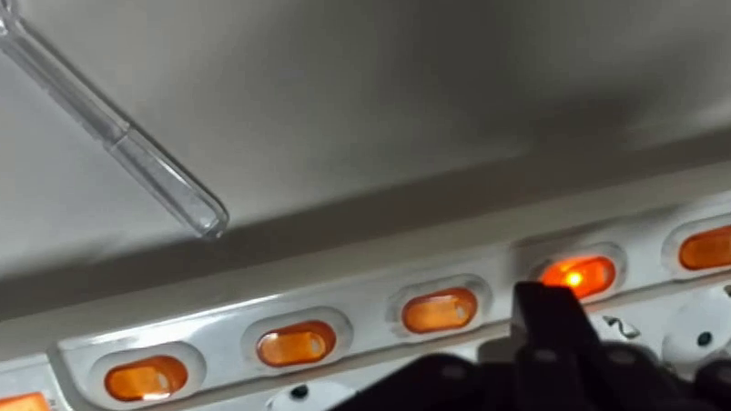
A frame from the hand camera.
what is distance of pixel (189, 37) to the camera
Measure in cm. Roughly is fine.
20 cm
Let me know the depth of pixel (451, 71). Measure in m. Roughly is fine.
0.21 m
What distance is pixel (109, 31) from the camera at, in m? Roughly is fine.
0.20 m
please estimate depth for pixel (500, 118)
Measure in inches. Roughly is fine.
8 in
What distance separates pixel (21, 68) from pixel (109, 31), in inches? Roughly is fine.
1 in
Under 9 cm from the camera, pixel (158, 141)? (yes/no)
no
